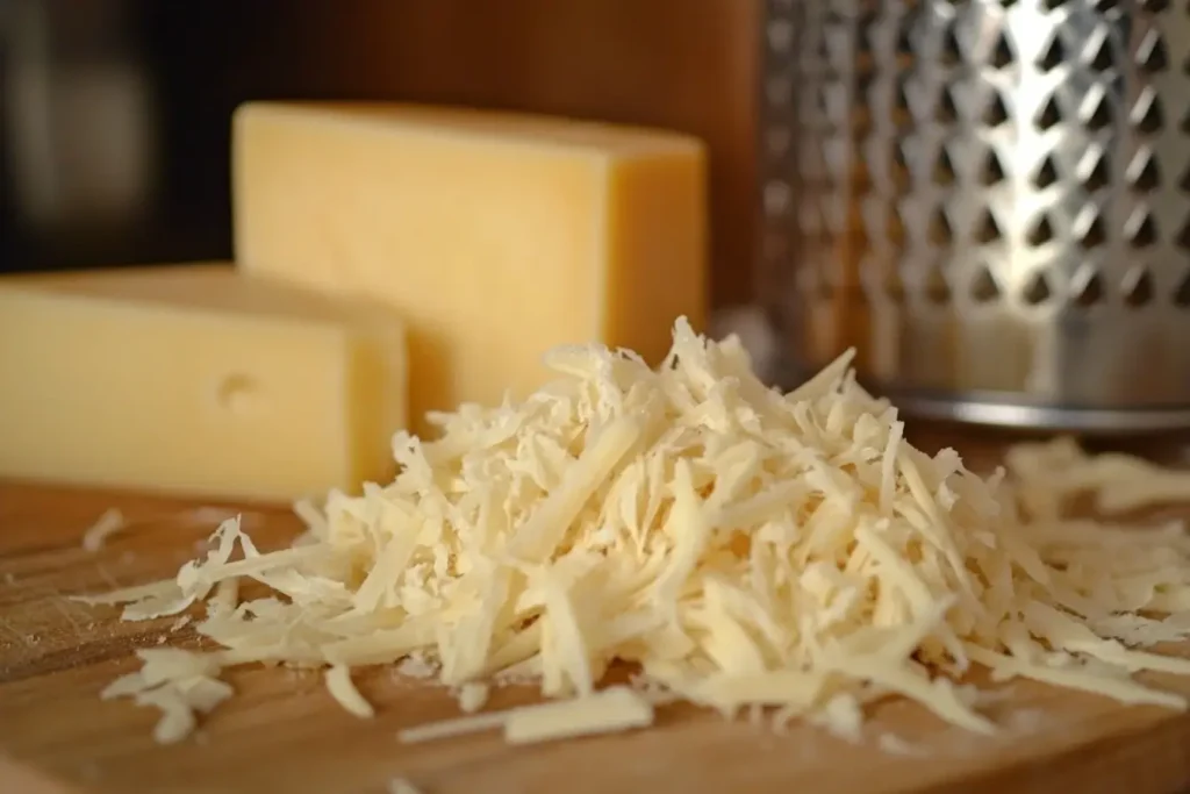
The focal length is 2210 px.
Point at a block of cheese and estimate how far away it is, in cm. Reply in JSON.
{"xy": [477, 231], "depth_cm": 43.6}
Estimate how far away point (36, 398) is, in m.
0.428
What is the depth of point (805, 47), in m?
0.437
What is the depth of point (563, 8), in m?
0.543
